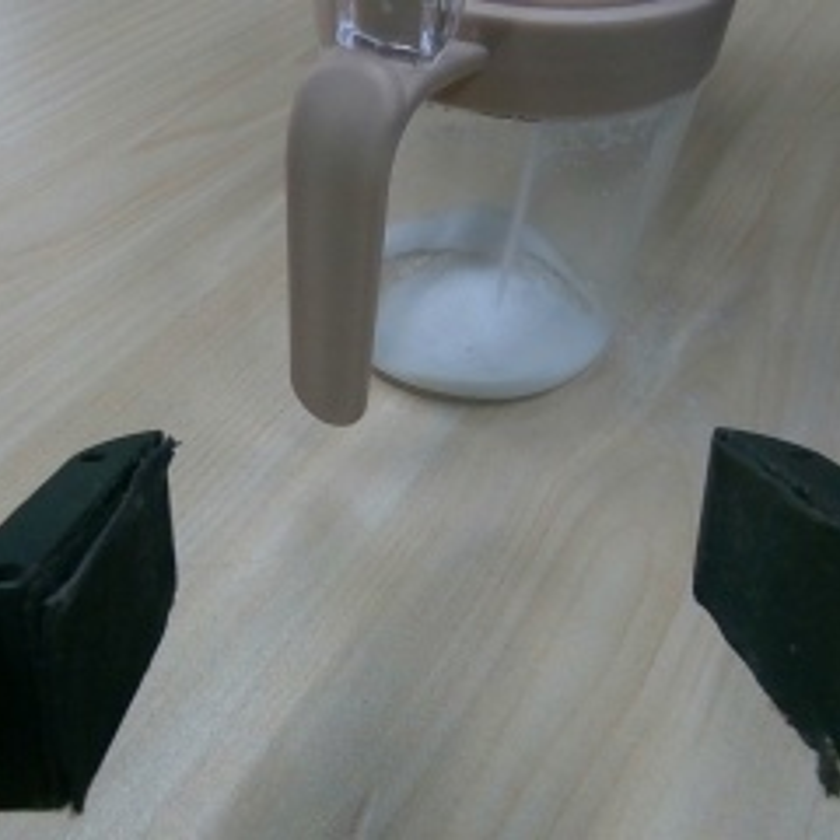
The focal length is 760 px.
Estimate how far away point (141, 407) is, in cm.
18.6
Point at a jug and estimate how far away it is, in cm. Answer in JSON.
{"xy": [467, 222], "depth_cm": 15.4}
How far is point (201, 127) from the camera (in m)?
0.27
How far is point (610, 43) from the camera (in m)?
0.12
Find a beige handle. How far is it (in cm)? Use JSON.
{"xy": [358, 96], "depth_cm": 11.2}
